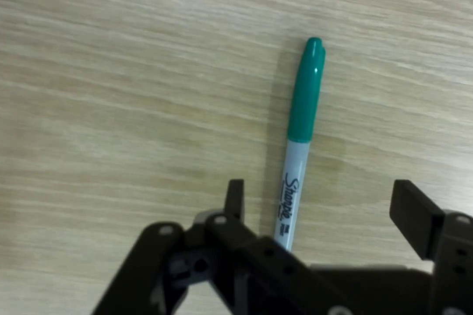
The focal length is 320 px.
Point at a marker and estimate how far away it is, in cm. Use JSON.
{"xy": [310, 68], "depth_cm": 15.2}
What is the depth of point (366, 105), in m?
0.168
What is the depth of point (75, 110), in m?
0.160
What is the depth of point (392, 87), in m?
0.166
